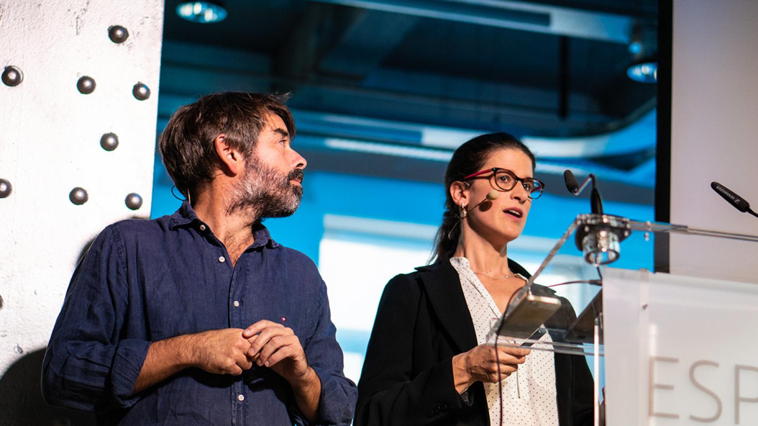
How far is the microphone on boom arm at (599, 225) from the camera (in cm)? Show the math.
Edges: (591, 173), (608, 264)
Actual size ≈ 12.7 cm
Size in pixels = sqrt((608 - 591)^2 + (264 - 173)^2) = 93 px
Focal length ≈ 1870 px
Distance from the camera = focal length * actual size / size in pixels = 1870 * 12.7 / 93 = 255.4 cm
